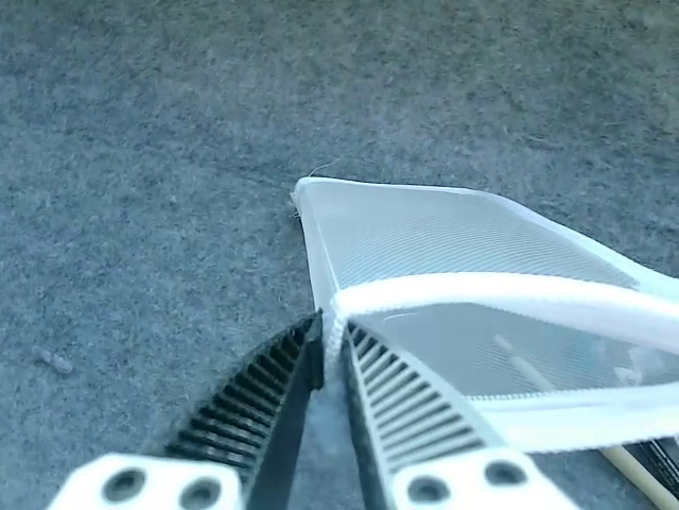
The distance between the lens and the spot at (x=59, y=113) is 337 millimetres.
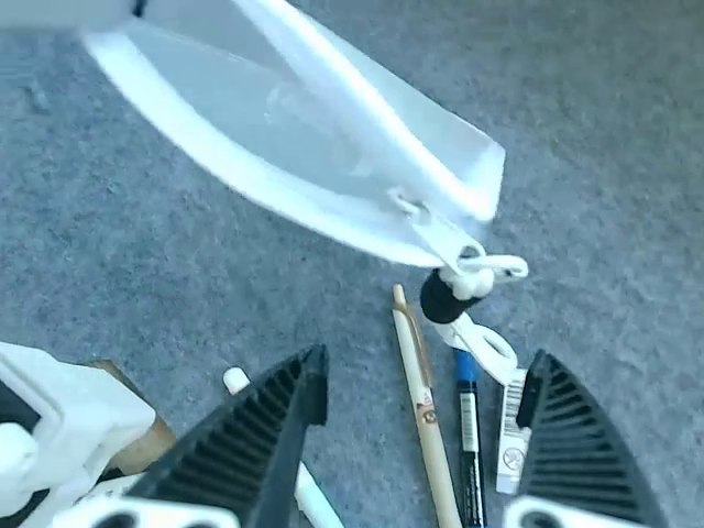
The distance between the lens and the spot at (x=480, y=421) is 256 millimetres.
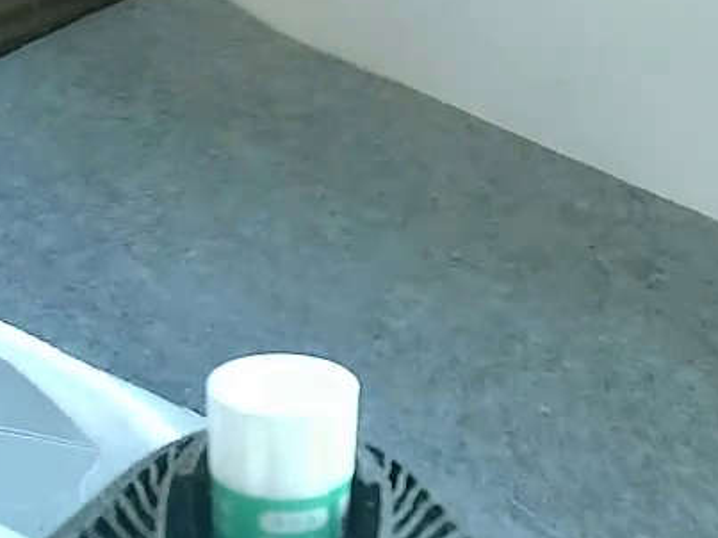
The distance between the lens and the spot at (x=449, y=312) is 427 millimetres.
